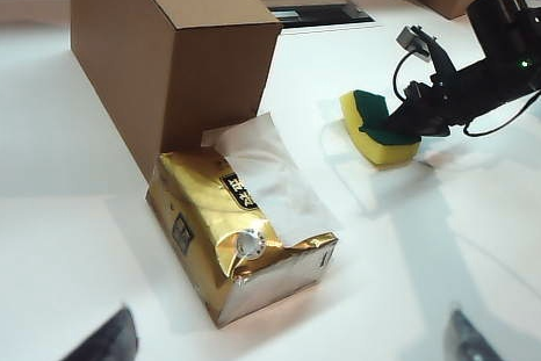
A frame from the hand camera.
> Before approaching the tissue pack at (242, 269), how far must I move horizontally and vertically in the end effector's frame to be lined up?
left 62 mm, then down 195 mm
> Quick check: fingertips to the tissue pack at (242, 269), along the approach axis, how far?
208 mm
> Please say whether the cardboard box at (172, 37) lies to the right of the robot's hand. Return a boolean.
false
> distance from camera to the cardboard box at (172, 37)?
378 mm
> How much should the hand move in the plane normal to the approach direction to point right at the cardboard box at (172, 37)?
left 114 mm, then down 54 mm
